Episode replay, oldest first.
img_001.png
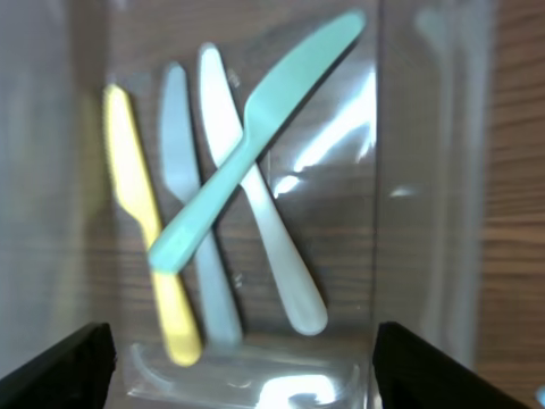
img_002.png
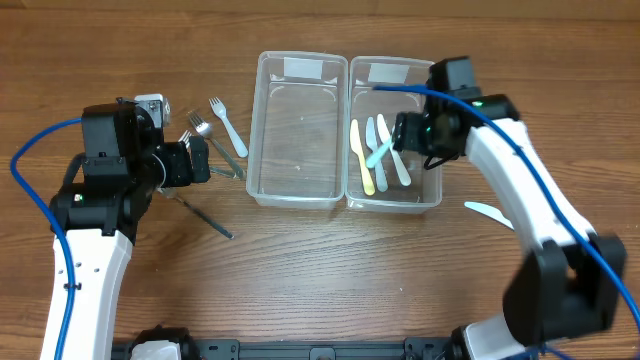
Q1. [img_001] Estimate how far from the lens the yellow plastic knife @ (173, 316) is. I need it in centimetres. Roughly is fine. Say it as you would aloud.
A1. twenty-three centimetres

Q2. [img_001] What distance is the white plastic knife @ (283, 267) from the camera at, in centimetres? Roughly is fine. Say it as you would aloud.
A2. twenty-two centimetres

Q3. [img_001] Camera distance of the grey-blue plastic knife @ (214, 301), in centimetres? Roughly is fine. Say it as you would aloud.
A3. twenty-two centimetres

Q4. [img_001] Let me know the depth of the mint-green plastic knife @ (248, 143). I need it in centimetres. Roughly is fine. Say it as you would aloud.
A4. twenty centimetres

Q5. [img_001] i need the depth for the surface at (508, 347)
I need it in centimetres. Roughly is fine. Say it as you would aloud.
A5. twenty-one centimetres

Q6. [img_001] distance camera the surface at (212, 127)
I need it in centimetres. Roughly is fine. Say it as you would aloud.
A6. twenty-one centimetres

